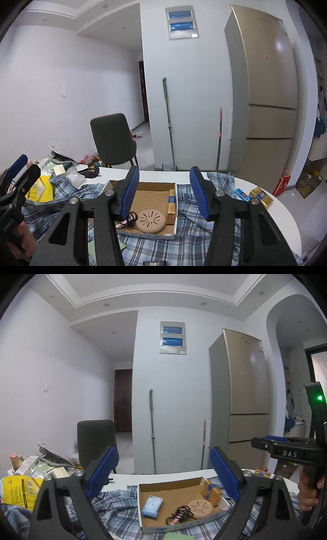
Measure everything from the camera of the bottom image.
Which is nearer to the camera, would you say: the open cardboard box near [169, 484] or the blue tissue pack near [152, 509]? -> The blue tissue pack
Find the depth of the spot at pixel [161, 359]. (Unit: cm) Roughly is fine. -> 143 centimetres
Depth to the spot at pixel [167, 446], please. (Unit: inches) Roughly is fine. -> 58 inches
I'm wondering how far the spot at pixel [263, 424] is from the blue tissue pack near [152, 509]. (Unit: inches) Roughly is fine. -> 50 inches
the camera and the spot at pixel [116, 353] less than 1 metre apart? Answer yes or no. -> No
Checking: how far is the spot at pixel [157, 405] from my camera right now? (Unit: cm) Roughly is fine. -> 146 centimetres
